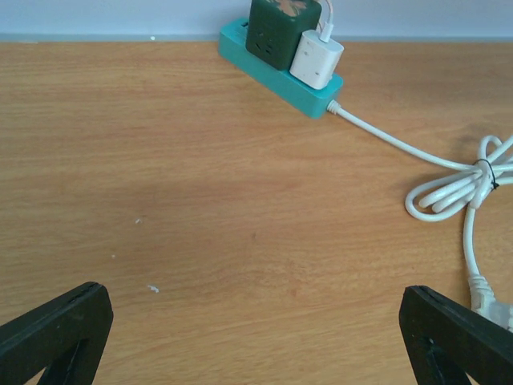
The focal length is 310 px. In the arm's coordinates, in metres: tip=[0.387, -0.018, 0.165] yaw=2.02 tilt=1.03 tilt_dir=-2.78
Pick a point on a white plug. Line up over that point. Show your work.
White plug: at (316, 59)
Spot straight below the gripper: (227, 352)
Gap right in the image ≈ 0.070 m
Gap up in the image ≈ 0.256 m
Image right, in the arm's axes = (cos(yaw), sin(yaw)) = (cos(2.02), sin(2.02)) = (-0.434, 0.901)
Image up, in the arm's axes = (-sin(yaw), cos(yaw)) = (-0.901, -0.434)
Move = gap right × image right + gap up × image up = 0.070 × (-0.434, 0.901) + 0.256 × (-0.901, -0.434) = (-0.261, -0.048) m
Target = tip + move = (0.387, -0.018) + (-0.261, -0.048) = (0.126, -0.066) m
Length of the move = √((-0.261)² + (-0.048)²) = 0.265 m
Lined up before moving (within 0.02 m)? 0.265 ≥ 0.02, so no
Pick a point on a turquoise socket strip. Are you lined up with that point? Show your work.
Turquoise socket strip: at (310, 100)
Spot straight below the gripper: (227, 352)
Gap right in the image ≈ 0.075 m
Gap up in the image ≈ 0.244 m
Image right, in the arm's axes = (cos(yaw), sin(yaw)) = (cos(2.02), sin(2.02)) = (-0.434, 0.901)
Image up, in the arm's axes = (-sin(yaw), cos(yaw)) = (-0.901, -0.434)
Move = gap right × image right + gap up × image up = 0.075 × (-0.434, 0.901) + 0.244 × (-0.901, -0.434) = (-0.252, -0.038) m
Target = tip + move = (0.387, -0.018) + (-0.252, -0.038) = (0.135, -0.056) m
Length of the move = √((-0.252)² + (-0.038)²) = 0.255 m
Lined up (within 0.02 m)? 0.255 ≥ 0.02, so no
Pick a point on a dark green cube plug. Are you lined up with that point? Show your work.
Dark green cube plug: at (278, 22)
Spot straight below the gripper: (227, 352)
Gap right in the image ≈ 0.028 m
Gap up in the image ≈ 0.276 m
Image right, in the arm's axes = (cos(yaw), sin(yaw)) = (cos(2.02), sin(2.02)) = (-0.434, 0.901)
Image up, in the arm's axes = (-sin(yaw), cos(yaw)) = (-0.901, -0.434)
Move = gap right × image right + gap up × image up = 0.028 × (-0.434, 0.901) + 0.276 × (-0.901, -0.434) = (-0.261, -0.095) m
Target = tip + move = (0.387, -0.018) + (-0.261, -0.095) = (0.126, -0.113) m
Length of the move = √((-0.261)² + (-0.095)²) = 0.278 m
Lined up (within 0.02 m)? 0.278 ≥ 0.02, so no
